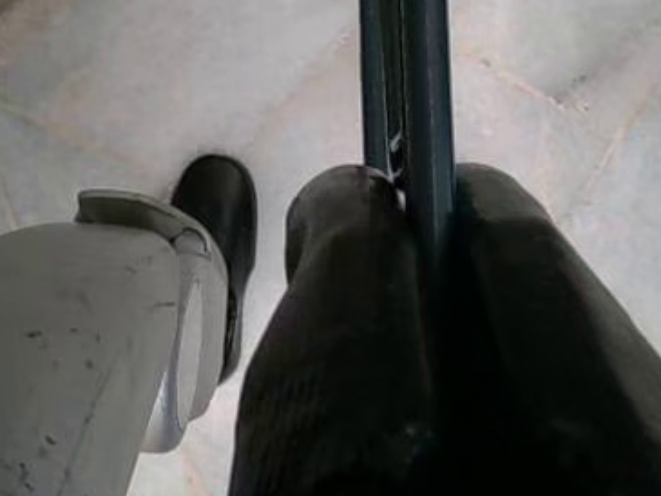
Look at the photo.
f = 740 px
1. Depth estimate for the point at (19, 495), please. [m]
0.118 m
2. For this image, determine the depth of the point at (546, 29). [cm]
63.8 cm
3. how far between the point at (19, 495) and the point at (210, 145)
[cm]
52.6 cm
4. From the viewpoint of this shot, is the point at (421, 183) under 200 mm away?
Yes
